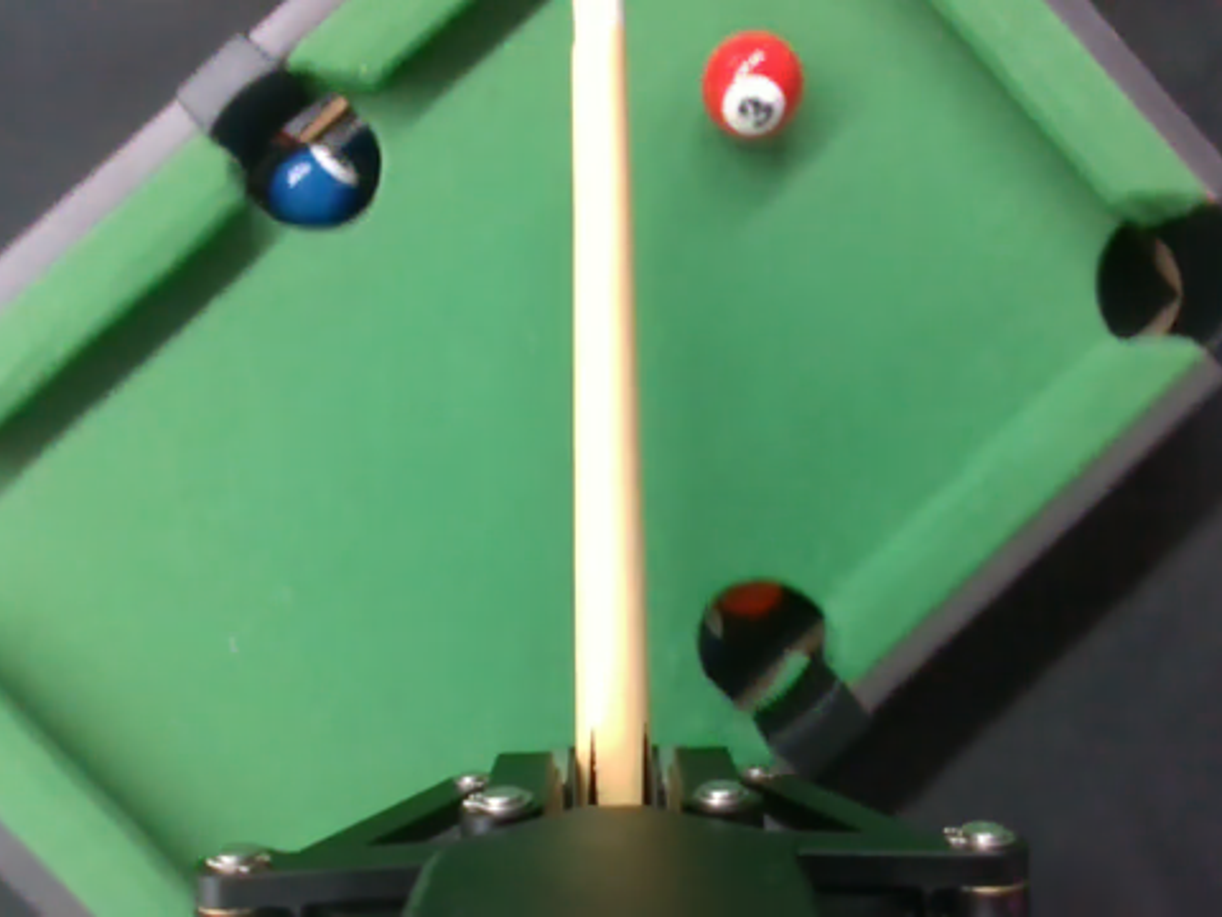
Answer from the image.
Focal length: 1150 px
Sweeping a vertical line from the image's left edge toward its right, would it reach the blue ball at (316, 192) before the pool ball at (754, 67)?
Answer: yes
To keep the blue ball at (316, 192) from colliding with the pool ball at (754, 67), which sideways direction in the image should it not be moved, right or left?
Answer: right
